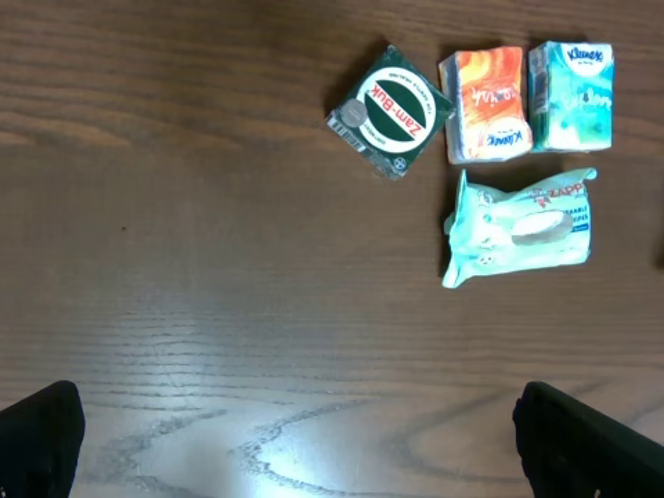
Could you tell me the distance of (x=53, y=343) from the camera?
280 millimetres

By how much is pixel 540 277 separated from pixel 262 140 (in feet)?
0.776

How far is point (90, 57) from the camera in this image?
0.276 meters

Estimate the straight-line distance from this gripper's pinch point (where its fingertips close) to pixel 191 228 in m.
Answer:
0.225

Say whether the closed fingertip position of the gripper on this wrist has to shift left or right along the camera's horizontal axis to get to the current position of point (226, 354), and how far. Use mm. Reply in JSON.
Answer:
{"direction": "left", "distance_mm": 65}

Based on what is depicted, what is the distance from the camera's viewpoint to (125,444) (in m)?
0.295

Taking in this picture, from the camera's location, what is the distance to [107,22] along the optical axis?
0.909 ft

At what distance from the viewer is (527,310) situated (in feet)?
1.183

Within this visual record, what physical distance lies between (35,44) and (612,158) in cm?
42.4

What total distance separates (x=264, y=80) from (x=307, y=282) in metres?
0.142

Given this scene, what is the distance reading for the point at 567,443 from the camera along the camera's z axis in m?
0.078

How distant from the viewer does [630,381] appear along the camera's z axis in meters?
0.387

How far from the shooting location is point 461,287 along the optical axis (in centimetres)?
34.6

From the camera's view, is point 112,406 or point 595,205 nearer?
point 112,406

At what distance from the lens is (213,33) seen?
293mm

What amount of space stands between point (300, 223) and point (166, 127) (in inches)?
4.34

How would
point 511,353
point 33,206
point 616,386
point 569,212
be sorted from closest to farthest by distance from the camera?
1. point 33,206
2. point 569,212
3. point 511,353
4. point 616,386

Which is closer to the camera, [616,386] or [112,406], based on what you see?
[112,406]

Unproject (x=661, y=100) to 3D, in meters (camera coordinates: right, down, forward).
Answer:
(0.262, -0.119, 0.378)

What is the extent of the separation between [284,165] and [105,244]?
0.130 meters

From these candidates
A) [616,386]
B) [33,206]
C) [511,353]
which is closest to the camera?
[33,206]

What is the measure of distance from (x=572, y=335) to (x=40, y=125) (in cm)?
41.6

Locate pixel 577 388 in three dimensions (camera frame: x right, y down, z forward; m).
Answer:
(0.196, 0.112, 0.375)

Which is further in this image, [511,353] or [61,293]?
[511,353]

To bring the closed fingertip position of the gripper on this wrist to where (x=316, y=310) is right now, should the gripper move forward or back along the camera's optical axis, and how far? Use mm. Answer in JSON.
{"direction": "forward", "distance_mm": 226}

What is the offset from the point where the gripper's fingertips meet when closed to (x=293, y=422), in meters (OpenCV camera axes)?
(-0.019, 0.091, 0.227)

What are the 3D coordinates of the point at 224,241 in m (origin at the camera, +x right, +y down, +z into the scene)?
(-0.074, -0.005, 0.303)
